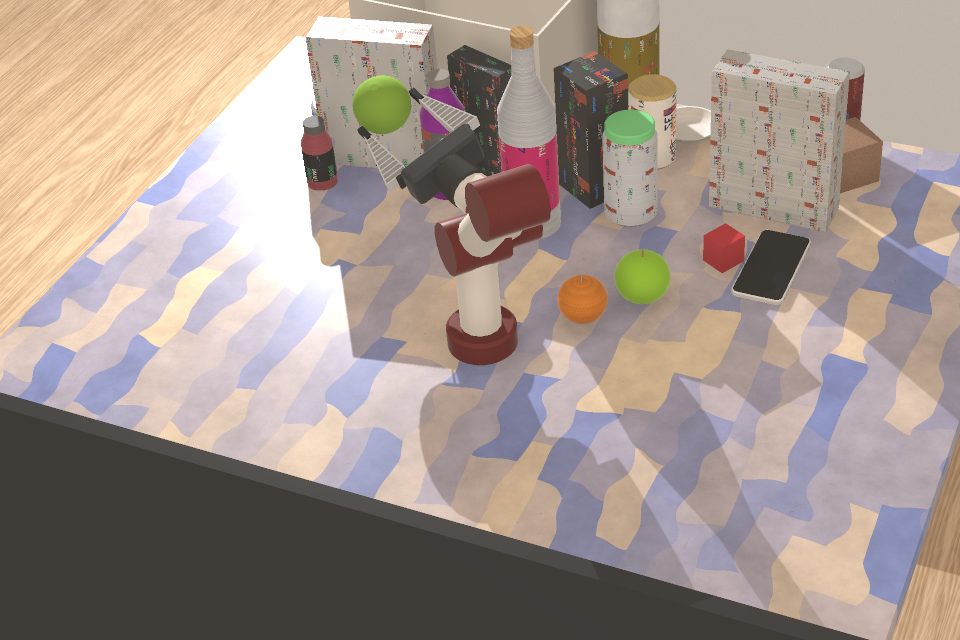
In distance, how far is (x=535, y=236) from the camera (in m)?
2.070

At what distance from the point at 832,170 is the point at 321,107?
720 mm

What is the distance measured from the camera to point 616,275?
216.1 centimetres

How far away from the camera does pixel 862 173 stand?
2326mm

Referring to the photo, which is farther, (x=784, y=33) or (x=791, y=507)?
(x=784, y=33)

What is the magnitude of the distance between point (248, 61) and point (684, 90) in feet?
5.287

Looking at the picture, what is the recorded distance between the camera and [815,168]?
2212 millimetres

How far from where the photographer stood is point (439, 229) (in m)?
2.025

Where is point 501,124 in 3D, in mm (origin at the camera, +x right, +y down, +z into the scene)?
(28, -254, 2204)

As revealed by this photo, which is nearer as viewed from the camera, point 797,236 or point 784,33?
point 797,236

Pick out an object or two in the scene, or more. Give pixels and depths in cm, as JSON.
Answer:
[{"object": "bowl", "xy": [692, 124], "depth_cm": 248.1}, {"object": "box", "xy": [584, 121], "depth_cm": 225.9}]

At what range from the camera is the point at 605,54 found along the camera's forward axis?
7.957 ft

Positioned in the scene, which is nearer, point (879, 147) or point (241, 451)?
point (241, 451)

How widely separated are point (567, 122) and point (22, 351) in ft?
2.562

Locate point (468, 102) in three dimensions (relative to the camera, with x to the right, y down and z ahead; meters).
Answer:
(-0.016, -0.300, 2.346)

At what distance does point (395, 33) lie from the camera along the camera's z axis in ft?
7.647

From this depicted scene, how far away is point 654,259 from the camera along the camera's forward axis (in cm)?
214.7

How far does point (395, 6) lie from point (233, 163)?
0.343m
